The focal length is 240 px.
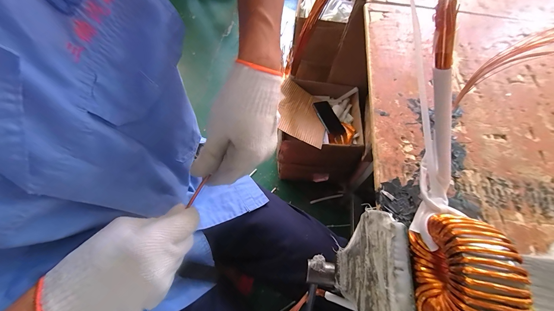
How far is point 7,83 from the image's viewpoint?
0.148m

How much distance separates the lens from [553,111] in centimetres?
44.3

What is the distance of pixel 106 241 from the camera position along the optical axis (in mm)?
217

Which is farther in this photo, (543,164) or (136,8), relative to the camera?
(543,164)

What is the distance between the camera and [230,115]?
252 mm

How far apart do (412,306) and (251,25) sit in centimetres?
28.6

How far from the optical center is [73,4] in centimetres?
18.5

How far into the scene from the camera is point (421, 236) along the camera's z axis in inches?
7.33

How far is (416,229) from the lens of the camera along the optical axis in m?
0.190

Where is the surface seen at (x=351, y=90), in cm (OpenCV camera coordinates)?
(31.0, -27.3, 101.5)

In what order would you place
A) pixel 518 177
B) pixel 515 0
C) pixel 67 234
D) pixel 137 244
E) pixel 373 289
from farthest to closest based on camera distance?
pixel 515 0 > pixel 518 177 > pixel 67 234 > pixel 137 244 > pixel 373 289

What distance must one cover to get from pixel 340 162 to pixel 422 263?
31.41 inches

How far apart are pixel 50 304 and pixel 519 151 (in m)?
0.633

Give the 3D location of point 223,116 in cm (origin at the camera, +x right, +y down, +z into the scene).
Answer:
(-5.7, -4.2, 25.7)

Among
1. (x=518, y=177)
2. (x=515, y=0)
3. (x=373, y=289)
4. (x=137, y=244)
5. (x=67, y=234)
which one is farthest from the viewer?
(x=515, y=0)

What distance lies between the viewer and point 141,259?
0.209 meters

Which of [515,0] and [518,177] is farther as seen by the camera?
[515,0]

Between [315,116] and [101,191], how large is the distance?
837 millimetres

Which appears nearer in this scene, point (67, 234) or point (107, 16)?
point (107, 16)

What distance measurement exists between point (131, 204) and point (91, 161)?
0.077 meters

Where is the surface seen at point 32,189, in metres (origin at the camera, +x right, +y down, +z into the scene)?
(-0.187, 0.026, 0.185)

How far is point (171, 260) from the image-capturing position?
234mm

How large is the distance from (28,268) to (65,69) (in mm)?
185
